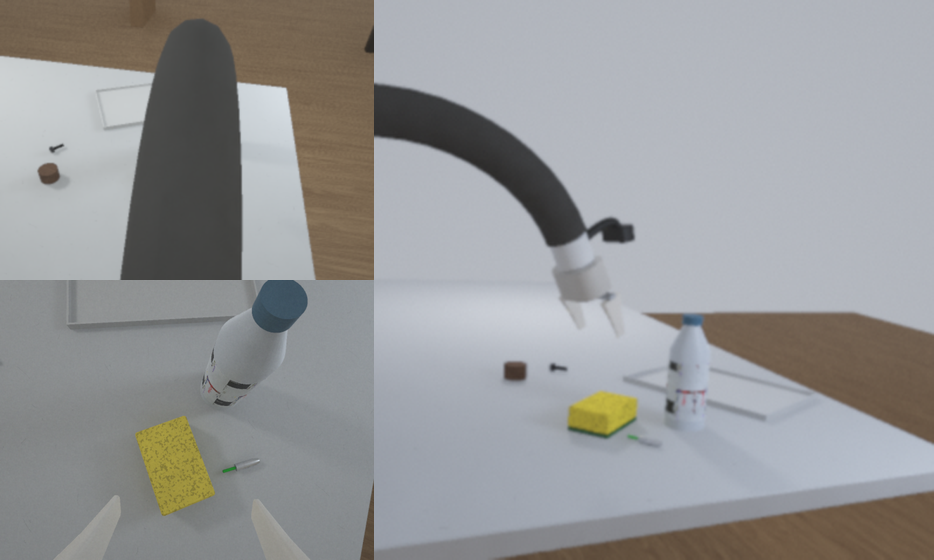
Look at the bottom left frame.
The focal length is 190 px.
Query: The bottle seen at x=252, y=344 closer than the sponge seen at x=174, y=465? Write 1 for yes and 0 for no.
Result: 1
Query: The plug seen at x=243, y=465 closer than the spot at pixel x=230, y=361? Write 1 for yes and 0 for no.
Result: 0
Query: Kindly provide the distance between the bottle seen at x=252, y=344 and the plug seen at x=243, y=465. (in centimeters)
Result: 16.0 cm.
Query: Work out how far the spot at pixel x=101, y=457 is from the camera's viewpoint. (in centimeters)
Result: 25.2 cm.
